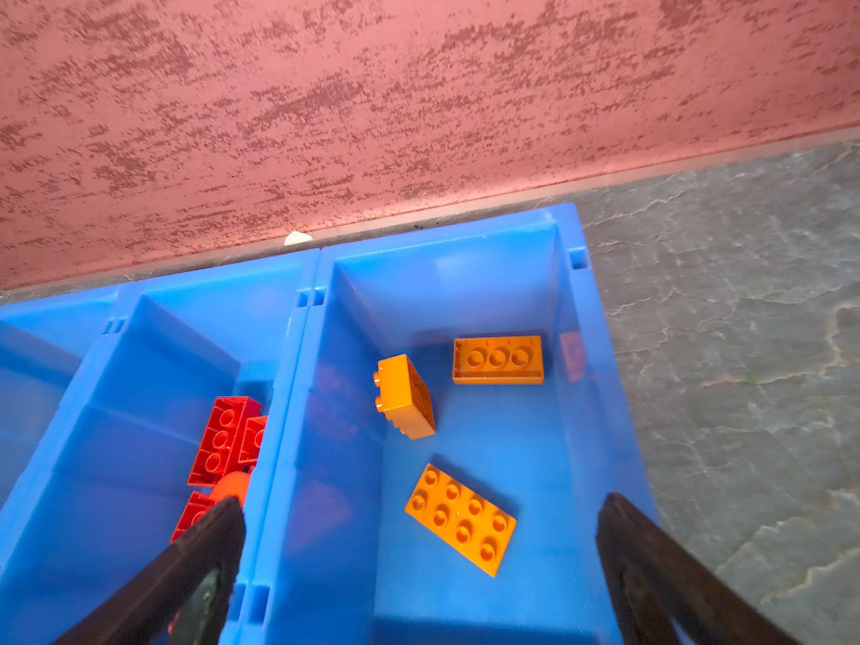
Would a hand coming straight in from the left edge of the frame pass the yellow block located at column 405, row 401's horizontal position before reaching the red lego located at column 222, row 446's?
no
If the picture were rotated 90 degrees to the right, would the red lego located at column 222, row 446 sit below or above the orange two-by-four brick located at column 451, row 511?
above
